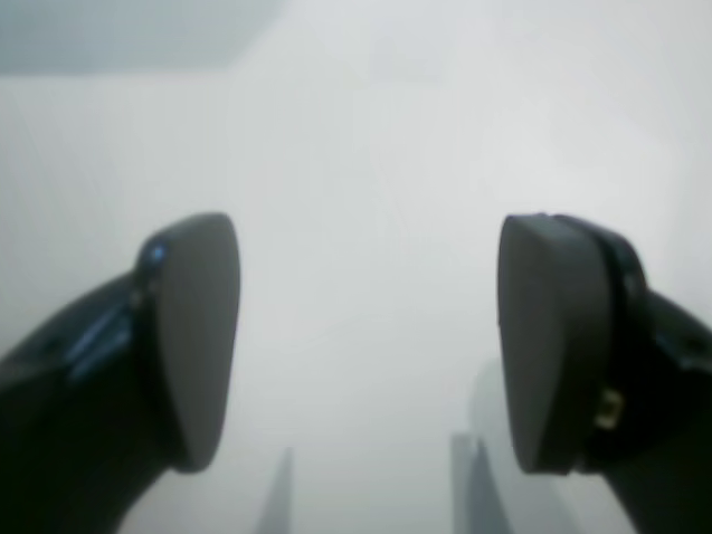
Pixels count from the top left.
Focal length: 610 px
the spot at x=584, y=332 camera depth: 0.081m
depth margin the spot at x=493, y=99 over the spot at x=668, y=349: 0.146m
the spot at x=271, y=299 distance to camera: 0.225m
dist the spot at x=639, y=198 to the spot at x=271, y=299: 0.133m
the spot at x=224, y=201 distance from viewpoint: 0.243m
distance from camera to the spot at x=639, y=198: 0.197m
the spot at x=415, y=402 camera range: 0.200m
